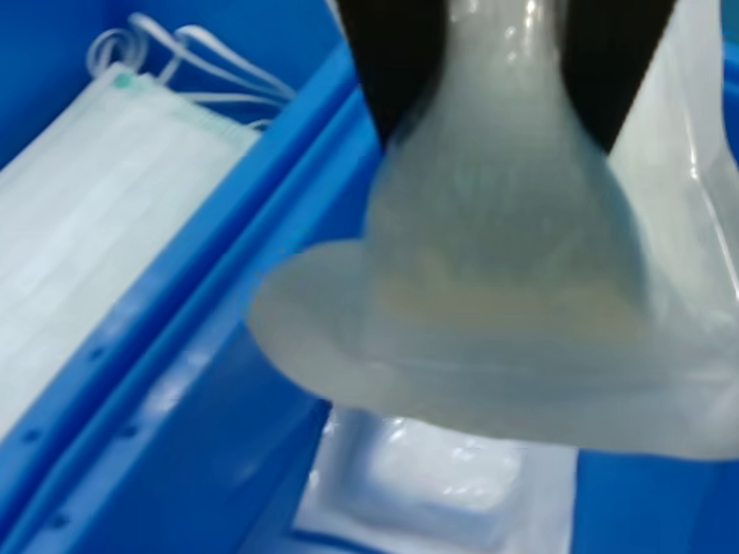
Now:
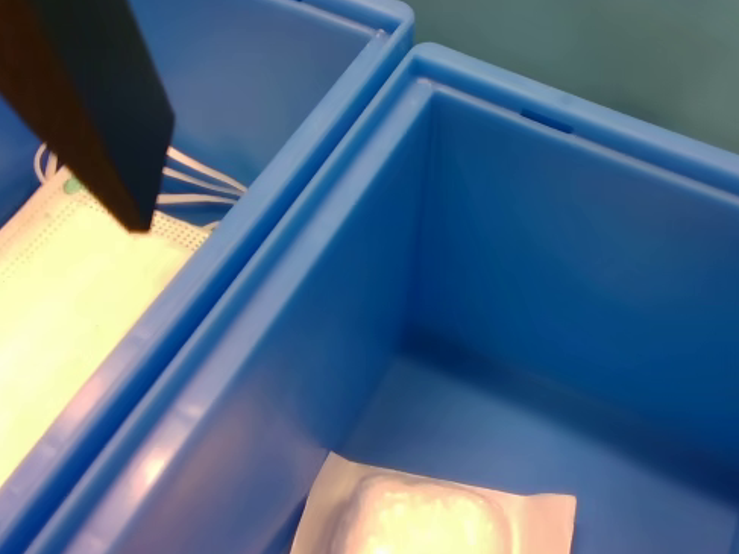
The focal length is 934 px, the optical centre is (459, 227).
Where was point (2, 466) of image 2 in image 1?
[68, 330]
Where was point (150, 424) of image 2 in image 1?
[238, 265]
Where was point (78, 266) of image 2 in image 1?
[131, 155]
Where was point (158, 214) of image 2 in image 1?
[205, 111]
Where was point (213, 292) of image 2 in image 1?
[288, 156]
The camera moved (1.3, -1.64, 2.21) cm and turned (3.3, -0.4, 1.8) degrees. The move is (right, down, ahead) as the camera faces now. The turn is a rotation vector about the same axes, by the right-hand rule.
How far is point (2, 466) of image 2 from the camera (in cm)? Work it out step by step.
In image 1: (68, 330)
Lens distortion: small
With the camera's turn undone = (68, 330) rotated by (-3.3, 0.4, -1.8) degrees = (77, 397)
Parallax in x = 77 - 2 = 75 px
Pixels from centre = 77 - 459 = -382 px
Depth = (focal length · move right - pixels from centre · move ahead) / parallax = (934 · 1.3 - (-382) · 2.21) / 75 = (1214.2 - (-844.22)) / 75 = 2058.42 / 75 = 27.4 cm
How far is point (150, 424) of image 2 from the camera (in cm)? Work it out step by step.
In image 1: (238, 265)
Lens distortion: small
With the camera's turn undone = (238, 265) rotated by (-3.3, 0.4, -1.8) degrees = (246, 326)
Parallax in y = 326 - 424 = -98 px
Pixels from centre = 326 - 227 = 99 px
Depth = (focal length · move down - pixels from centre · move ahead) / parallax = (934 · (-1.64) - 99 · 2.21) / (-98) = (-1531.76 - 218.79) / (-98) = -1750.55 / (-98) = 17.9 cm
